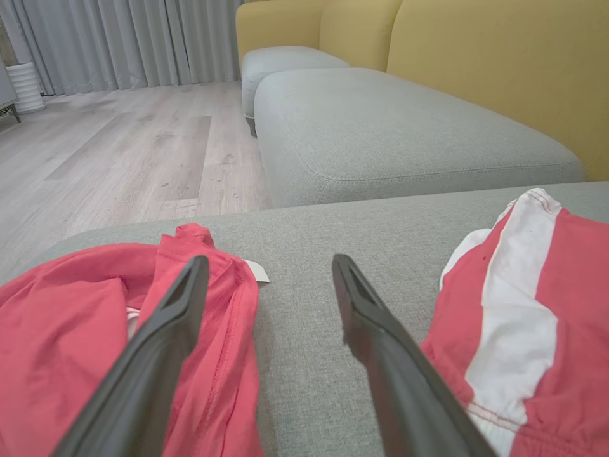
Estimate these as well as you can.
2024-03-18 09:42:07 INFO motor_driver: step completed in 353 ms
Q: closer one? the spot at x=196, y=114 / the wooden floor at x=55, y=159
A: It's the wooden floor at x=55, y=159.
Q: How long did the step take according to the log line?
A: 353 ms
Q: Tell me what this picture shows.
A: It shows my gripper over a grey sofa seat with pieces of red and white cloth lying on either side.
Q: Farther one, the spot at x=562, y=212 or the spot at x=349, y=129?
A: The spot at x=349, y=129 is the more distant one.
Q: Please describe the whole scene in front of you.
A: My two dark gripper fingers reach over a grey sofa surface, with red fabric on the left and red and white fabric on the right. Behind them are more grey seat cushions with a mustard yellow backrest. A pale wood-look floor leads to grey curtains in the background.
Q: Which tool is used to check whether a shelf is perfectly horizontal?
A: A spirit level
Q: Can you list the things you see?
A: I see a grey and yellow sofa, red fabric items, a wood-look floor, grey curtains and my gripper fingers.
